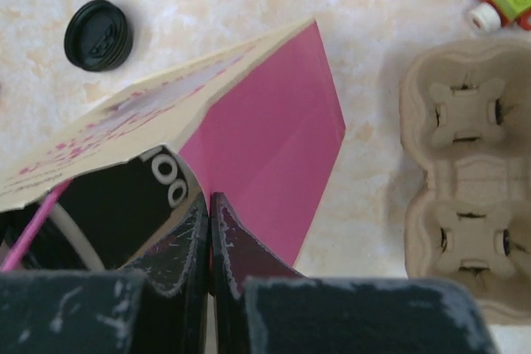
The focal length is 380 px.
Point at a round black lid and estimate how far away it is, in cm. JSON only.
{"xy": [98, 39], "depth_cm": 49.4}
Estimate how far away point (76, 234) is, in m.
0.214
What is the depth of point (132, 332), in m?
0.032
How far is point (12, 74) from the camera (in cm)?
57.8
